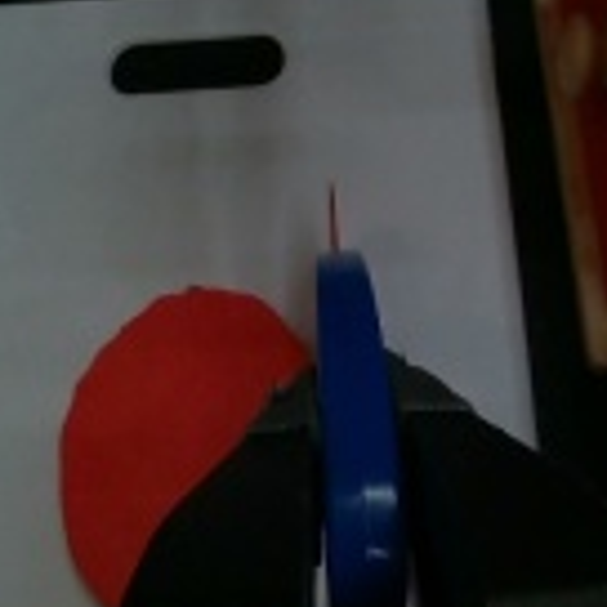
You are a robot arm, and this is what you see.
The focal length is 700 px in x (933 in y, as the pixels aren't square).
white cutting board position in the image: (60, 238)
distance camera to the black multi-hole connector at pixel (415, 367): not in this picture
